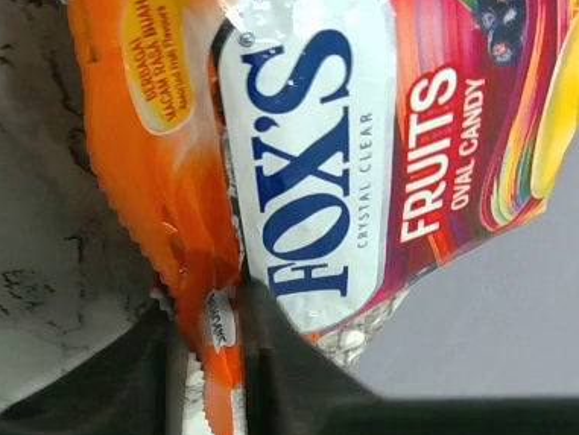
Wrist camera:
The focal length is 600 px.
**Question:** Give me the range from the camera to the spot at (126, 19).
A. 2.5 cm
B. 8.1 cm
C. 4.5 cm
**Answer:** B

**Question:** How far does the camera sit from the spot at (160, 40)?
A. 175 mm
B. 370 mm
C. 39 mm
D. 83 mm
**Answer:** D

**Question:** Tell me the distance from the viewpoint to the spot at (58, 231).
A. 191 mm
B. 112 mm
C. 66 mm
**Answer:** B

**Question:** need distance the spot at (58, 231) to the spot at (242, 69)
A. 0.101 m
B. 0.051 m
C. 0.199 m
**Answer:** B

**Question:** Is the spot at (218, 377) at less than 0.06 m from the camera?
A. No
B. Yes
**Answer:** A

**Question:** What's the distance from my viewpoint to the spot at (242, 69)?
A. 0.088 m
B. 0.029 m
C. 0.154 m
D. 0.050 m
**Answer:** A

